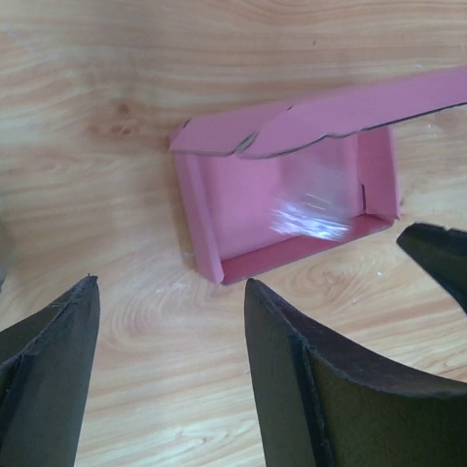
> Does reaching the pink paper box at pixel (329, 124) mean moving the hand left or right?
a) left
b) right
b
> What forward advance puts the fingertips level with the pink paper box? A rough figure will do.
2 cm
